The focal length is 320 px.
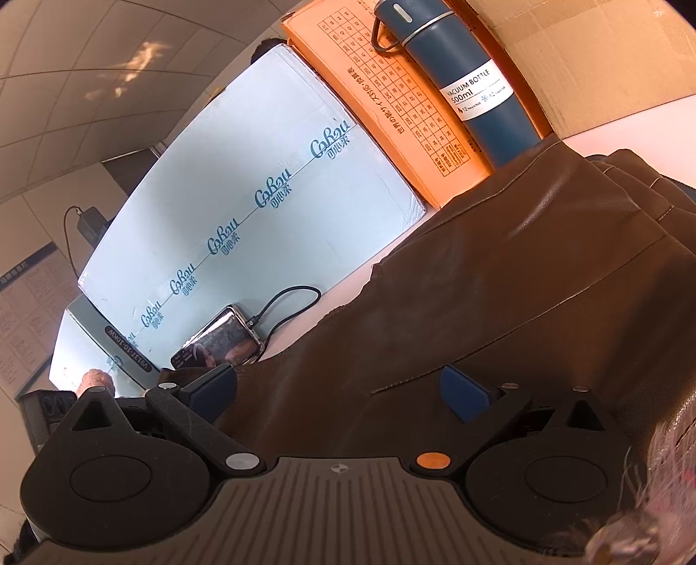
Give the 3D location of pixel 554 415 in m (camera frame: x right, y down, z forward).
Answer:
(0.059, 0.034, 0.069)

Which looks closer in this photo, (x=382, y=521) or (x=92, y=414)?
(x=382, y=521)

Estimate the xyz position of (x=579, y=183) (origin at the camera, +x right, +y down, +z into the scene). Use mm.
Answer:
(133, -58, 135)

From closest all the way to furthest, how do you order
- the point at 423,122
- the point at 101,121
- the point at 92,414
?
the point at 92,414
the point at 423,122
the point at 101,121

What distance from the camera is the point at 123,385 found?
483 millimetres

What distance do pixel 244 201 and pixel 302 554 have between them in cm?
37.7

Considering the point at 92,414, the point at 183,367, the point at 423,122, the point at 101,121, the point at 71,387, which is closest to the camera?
the point at 92,414

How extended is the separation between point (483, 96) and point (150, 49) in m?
2.990

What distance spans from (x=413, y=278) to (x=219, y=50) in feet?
12.802

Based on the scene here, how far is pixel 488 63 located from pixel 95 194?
355.6cm

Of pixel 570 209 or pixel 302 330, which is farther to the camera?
pixel 302 330

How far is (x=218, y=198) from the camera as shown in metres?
0.365

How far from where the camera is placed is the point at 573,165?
0.465 ft

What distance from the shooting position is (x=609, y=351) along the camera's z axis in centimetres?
9.0

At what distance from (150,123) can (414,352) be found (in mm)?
4173

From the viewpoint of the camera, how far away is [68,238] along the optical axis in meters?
2.078

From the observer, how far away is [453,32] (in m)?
0.209

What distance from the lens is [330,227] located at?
38.4cm

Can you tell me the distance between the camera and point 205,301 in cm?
41.8

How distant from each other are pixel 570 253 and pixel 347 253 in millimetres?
292

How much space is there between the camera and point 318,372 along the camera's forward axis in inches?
8.08

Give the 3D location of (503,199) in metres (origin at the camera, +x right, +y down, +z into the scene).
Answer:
(0.100, -0.055, 0.173)

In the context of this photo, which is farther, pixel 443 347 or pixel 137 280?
pixel 137 280
